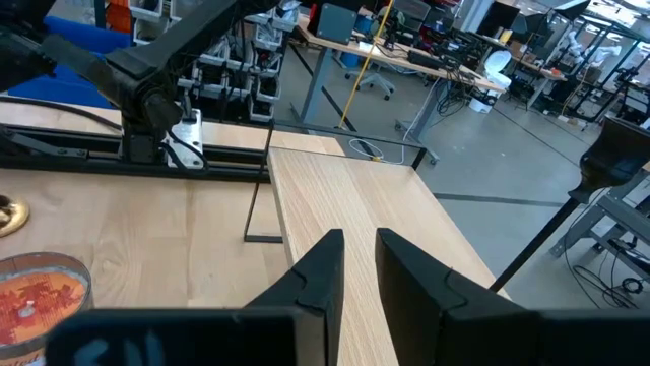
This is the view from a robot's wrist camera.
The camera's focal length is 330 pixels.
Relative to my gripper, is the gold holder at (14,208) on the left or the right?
Left
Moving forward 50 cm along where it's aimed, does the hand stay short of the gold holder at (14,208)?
No
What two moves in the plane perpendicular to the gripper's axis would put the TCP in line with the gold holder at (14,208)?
Left 36.3 cm; down 9.9 cm
